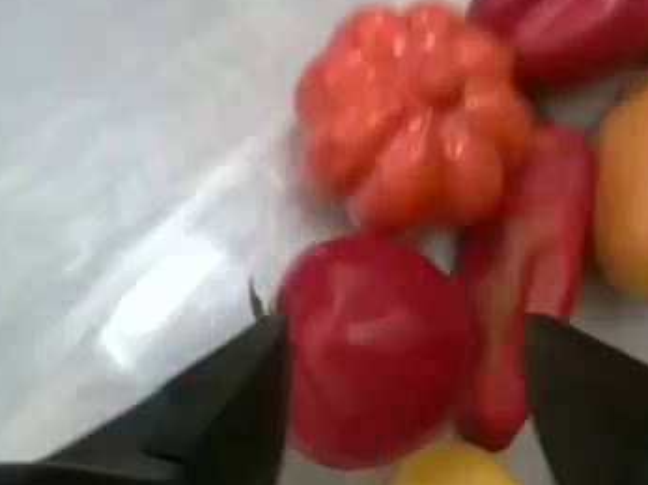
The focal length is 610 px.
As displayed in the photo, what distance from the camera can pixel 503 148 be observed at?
0.20 m

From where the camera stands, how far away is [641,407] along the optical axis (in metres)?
0.07

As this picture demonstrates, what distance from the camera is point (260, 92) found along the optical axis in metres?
0.23

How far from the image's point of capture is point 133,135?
219 mm

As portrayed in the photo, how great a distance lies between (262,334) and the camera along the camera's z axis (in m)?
0.10

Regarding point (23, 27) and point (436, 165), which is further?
point (23, 27)

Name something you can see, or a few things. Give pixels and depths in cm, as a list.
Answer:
- red round fruit (374, 346): 15.8 cm

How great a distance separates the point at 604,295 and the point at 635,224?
0.05 metres

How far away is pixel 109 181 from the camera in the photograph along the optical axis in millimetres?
214

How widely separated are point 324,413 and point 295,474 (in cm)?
6.2

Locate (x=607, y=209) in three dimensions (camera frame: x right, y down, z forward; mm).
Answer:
(101, -12, 211)

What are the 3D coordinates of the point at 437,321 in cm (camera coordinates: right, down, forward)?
(3.1, 2.2, 16.5)

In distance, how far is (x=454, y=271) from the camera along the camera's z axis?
227mm

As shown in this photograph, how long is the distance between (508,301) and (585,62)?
0.09 metres

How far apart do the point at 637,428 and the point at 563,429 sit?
0.068 feet

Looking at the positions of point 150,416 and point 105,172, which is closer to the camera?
point 150,416

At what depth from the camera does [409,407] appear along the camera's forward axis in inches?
6.34

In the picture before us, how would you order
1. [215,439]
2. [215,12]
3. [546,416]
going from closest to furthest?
[215,439], [546,416], [215,12]
